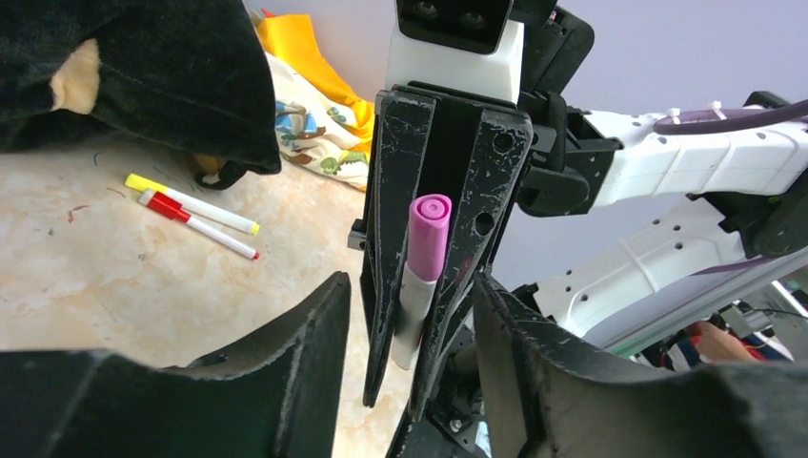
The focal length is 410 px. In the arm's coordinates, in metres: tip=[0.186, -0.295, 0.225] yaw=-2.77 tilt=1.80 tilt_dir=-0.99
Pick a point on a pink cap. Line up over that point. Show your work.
Pink cap: pixel (430, 207)
Where the gripper would land: (410, 282)
Offset right in the picture ≈ -0.021 m, after correcting for the viewing angle (in raw pixels, the point is right of the landing spot)
Offset up in the picture ≈ -0.011 m, after correcting for the viewing angle (in raw pixels, the point is above the landing spot)
Picture right, in the arm's axes = (cos(yaw), sin(yaw)) = (cos(-2.77), sin(-2.77)) = (-0.932, -0.363)
Picture up, in the arm's axes = (-sin(yaw), cos(yaw)) = (0.363, -0.932)
Move = offset right · picture right + offset up · picture up = -0.021 · (-0.932, -0.363) + (-0.011) · (0.363, -0.932) = (0.016, 0.018) m
Target = tip + move = (0.186, -0.295) + (0.016, 0.018) = (0.202, -0.277) m
Distance to move = √(0.016² + 0.018²) = 0.024 m
Already lined up (within 0.02 m)? 0.024 ≥ 0.02, so no
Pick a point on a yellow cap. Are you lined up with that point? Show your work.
Yellow cap: pixel (138, 183)
Where the gripper would land: (410, 282)
Offset right in the picture ≈ -0.136 m
Offset up in the picture ≈ 0.198 m
Picture right, in the arm's axes = (cos(yaw), sin(yaw)) = (cos(-2.77), sin(-2.77)) = (-0.932, -0.363)
Picture up, in the arm's axes = (-sin(yaw), cos(yaw)) = (0.363, -0.932)
Move = offset right · picture right + offset up · picture up = -0.136 · (-0.932, -0.363) + 0.198 · (0.363, -0.932) = (0.199, -0.135) m
Target = tip + move = (0.186, -0.295) + (0.199, -0.135) = (0.385, -0.430) m
Distance to move = √(0.199² + (-0.135)²) = 0.240 m
Lined up (within 0.02 m)? 0.240 ≥ 0.02, so no
